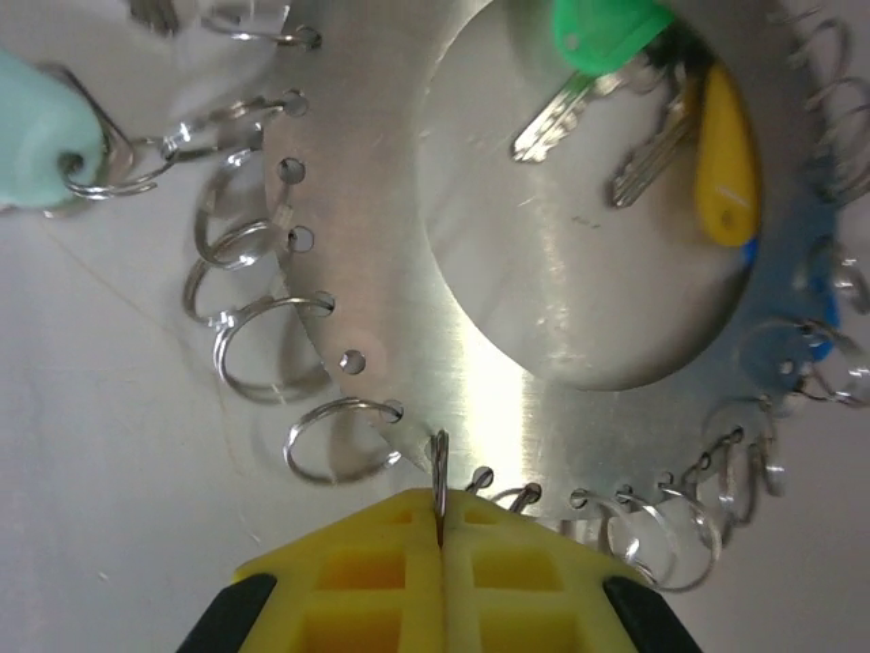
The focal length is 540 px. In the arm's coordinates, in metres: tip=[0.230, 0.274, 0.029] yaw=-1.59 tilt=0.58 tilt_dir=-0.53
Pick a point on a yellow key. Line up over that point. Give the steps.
Yellow key: pixel (726, 150)
Spot straight below the gripper: (414, 491)
Gap right in the image ~ 0.071 m
Gap up in the image ~ 0.075 m
Image right, in the arm's axes = (cos(yaw), sin(yaw)) = (cos(-1.59), sin(-1.59)) = (-0.019, -1.000)
Image up, in the arm's axes = (-sin(yaw), cos(yaw)) = (1.000, -0.019)
Move = gap right * image right + gap up * image up = 0.071 * (-0.019, -1.000) + 0.075 * (1.000, -0.019) = (0.074, -0.072) m
New position = tip + move = (0.230, 0.274) + (0.074, -0.072) = (0.304, 0.202) m
Distance to move = sqrt(0.074**2 + (-0.072)**2) = 0.103 m
Lined up to begin with (within 0.02 m)? 0.103 >= 0.02, so no
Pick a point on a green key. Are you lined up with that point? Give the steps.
Green key: pixel (598, 36)
Spot straight below the gripper: (414, 491)
Gap right in the image ~ 0.038 m
Gap up in the image ~ 0.098 m
Image right, in the arm's axes = (cos(yaw), sin(yaw)) = (cos(-1.59), sin(-1.59)) = (-0.019, -1.000)
Image up, in the arm's axes = (-sin(yaw), cos(yaw)) = (1.000, -0.019)
Move = gap right * image right + gap up * image up = 0.038 * (-0.019, -1.000) + 0.098 * (1.000, -0.019) = (0.097, -0.040) m
New position = tip + move = (0.230, 0.274) + (0.097, -0.040) = (0.327, 0.234) m
Distance to move = sqrt(0.097**2 + (-0.040)**2) = 0.105 m
Lined up (within 0.02 m)? 0.105 >= 0.02, so no
